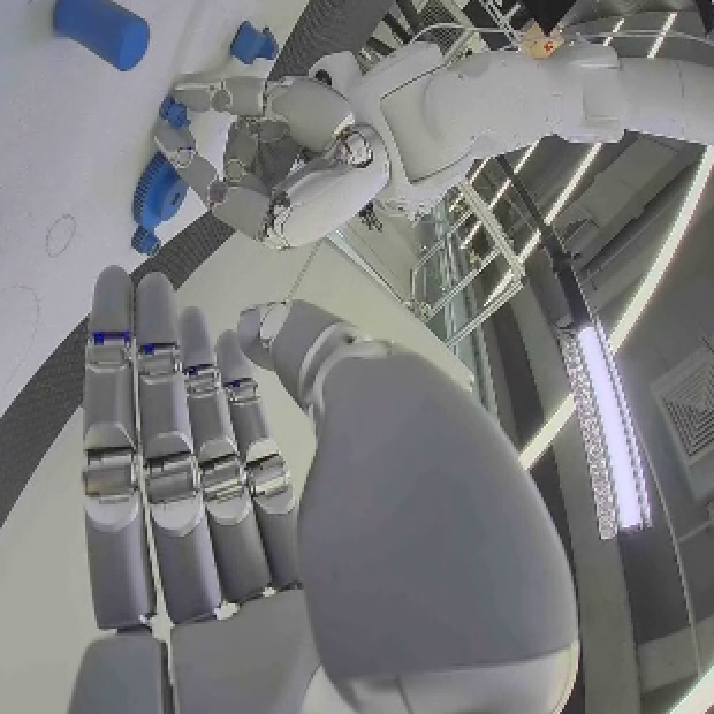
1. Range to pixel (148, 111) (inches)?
I'd estimate 6.2 inches.
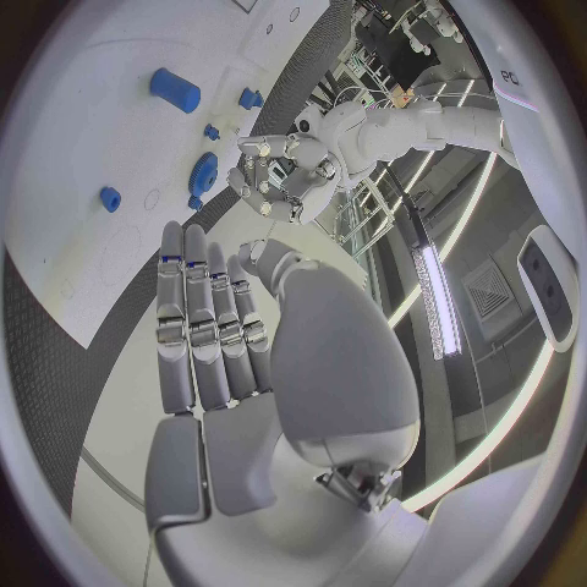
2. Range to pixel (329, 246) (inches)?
I'd estimate 51.1 inches.
